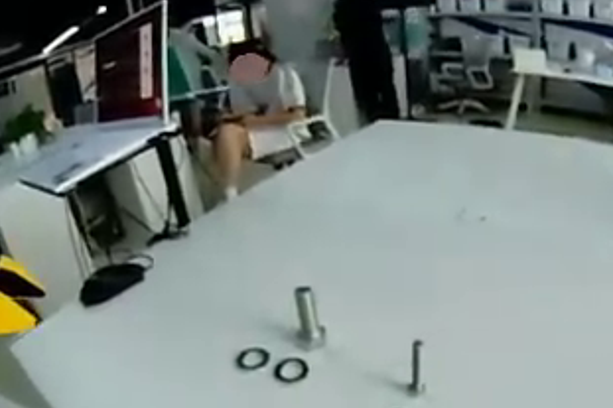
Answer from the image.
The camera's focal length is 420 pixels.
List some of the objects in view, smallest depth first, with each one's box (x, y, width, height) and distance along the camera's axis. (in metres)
1. small metal bolt: [294, 286, 31, 65]; 0.411 m
2. computer monitor: [95, 0, 73, 122]; 0.722 m

